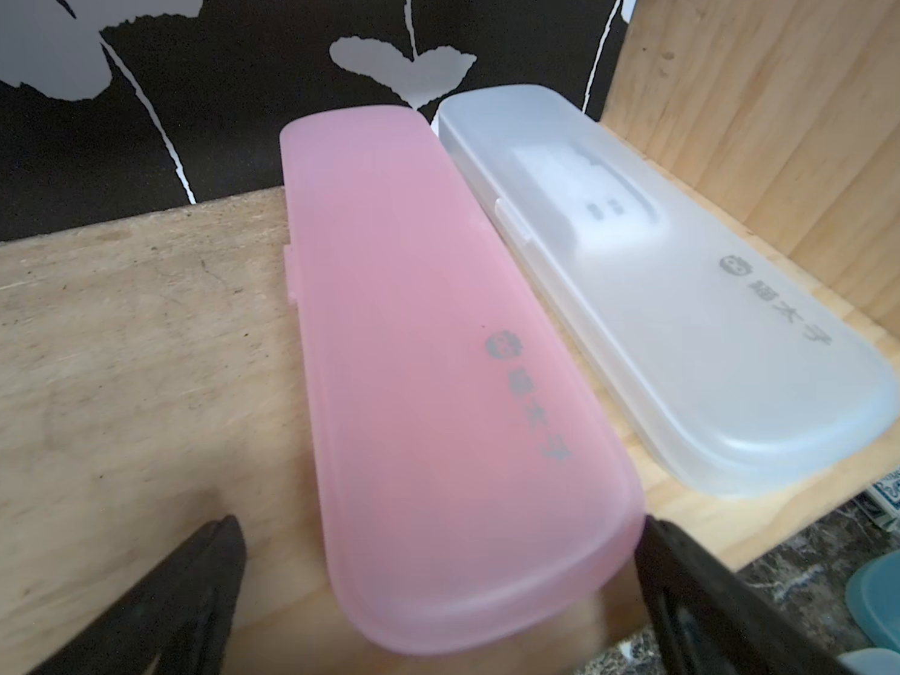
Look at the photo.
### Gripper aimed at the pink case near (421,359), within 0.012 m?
no

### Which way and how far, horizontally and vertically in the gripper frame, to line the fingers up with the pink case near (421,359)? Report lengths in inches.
Left 0.2 in, then up 1.0 in.

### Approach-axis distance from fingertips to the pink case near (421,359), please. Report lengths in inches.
1.3 in.

